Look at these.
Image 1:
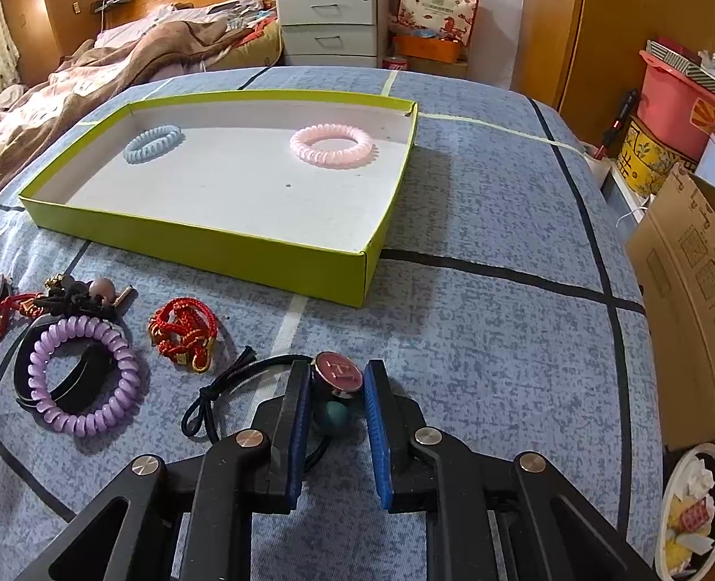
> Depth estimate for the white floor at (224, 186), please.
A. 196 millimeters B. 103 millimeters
A
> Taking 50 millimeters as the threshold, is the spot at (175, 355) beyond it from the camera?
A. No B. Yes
B
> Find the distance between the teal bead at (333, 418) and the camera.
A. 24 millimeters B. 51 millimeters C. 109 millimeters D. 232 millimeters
C
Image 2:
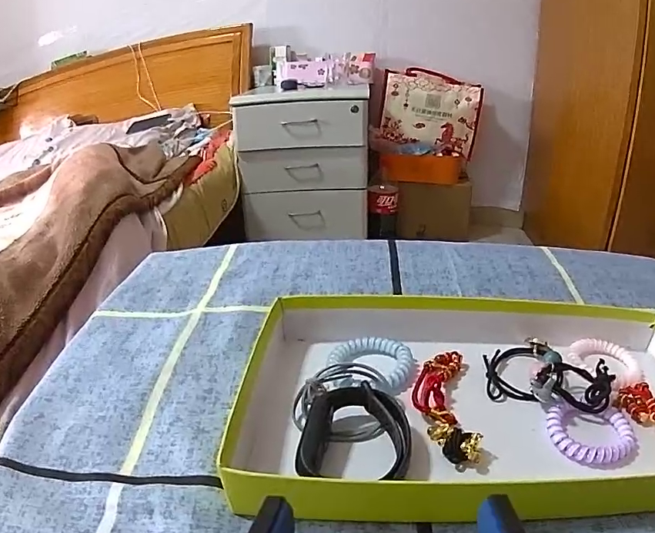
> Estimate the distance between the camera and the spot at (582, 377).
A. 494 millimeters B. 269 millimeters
B
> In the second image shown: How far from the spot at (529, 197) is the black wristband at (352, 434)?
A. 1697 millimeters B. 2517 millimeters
A
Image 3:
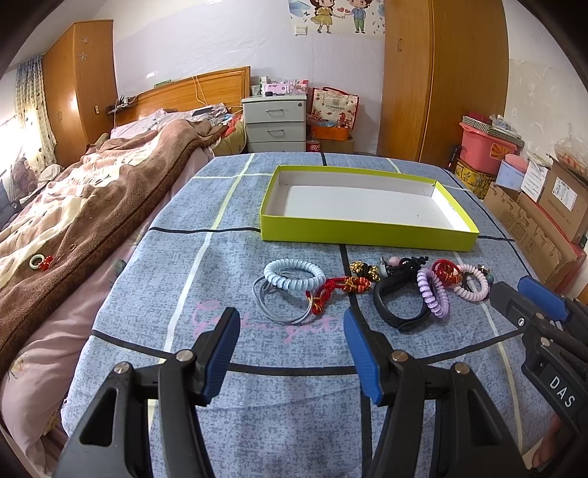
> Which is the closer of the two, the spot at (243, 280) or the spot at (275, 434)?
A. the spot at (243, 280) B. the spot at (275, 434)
B
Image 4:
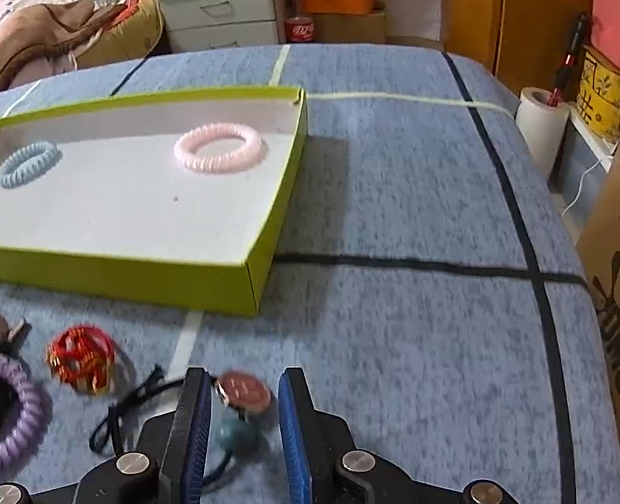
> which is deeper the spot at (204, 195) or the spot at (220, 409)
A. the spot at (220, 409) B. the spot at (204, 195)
B
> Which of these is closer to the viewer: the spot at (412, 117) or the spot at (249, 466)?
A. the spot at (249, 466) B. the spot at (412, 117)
A
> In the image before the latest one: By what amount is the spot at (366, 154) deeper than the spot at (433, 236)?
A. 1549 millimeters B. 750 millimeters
A
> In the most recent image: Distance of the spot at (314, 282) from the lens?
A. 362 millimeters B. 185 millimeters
B
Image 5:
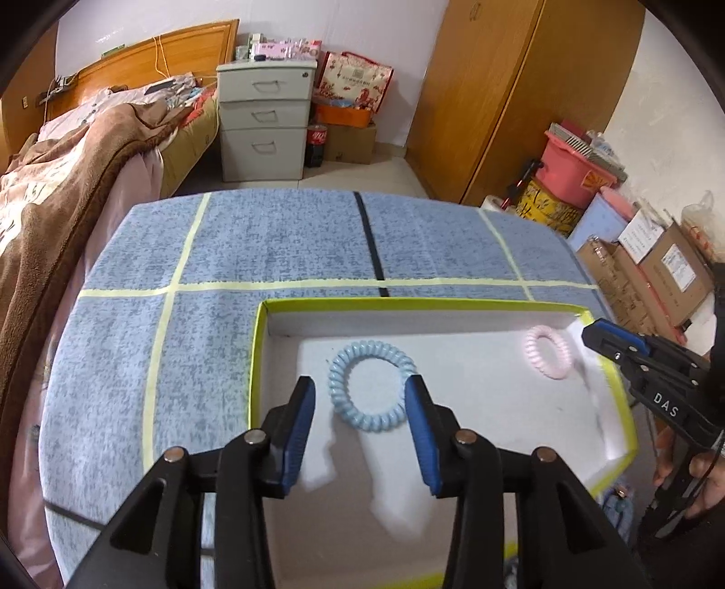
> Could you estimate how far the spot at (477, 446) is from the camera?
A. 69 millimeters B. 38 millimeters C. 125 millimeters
A
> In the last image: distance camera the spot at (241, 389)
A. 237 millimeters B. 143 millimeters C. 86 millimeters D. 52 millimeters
B
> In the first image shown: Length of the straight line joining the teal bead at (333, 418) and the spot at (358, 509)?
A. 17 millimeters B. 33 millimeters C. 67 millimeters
B
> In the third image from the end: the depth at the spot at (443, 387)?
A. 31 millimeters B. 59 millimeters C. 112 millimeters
B
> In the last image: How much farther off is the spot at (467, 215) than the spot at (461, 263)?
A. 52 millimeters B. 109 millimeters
A
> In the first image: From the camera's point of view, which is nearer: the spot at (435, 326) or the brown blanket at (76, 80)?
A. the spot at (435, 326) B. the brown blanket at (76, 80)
A
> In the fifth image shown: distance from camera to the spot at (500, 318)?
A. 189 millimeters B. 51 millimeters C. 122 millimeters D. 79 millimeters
A
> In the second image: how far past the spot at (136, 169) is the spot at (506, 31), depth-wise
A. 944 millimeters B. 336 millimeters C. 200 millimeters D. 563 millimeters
B
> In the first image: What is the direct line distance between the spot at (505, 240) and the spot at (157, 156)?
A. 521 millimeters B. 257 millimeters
B
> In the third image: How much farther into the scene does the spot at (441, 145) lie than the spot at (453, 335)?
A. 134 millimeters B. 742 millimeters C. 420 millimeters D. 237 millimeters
B
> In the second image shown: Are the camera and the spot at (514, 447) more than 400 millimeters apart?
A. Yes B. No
B
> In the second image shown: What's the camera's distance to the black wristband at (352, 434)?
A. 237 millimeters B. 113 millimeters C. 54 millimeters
A
